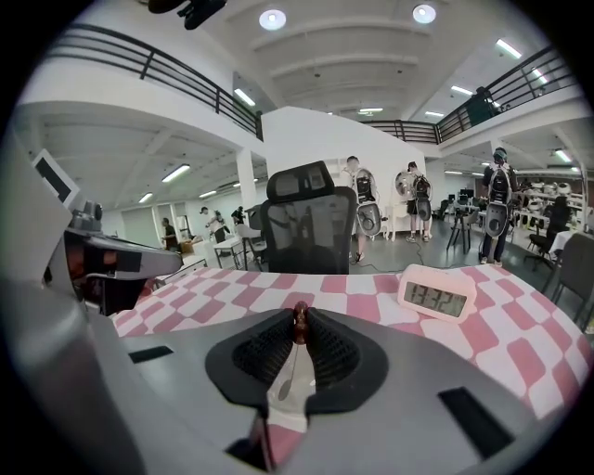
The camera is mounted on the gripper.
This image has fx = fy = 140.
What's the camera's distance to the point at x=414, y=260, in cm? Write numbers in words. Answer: One hundred eighty-eight centimetres
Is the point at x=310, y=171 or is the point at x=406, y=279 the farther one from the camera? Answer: The point at x=310, y=171
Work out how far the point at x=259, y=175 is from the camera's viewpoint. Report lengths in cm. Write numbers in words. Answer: Five hundred eight centimetres
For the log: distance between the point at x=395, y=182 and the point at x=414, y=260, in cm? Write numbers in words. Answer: Two hundred two centimetres
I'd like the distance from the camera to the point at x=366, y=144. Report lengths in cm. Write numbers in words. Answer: Two hundred seventy-five centimetres
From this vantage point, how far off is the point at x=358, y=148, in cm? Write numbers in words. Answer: Two hundred eighty-two centimetres
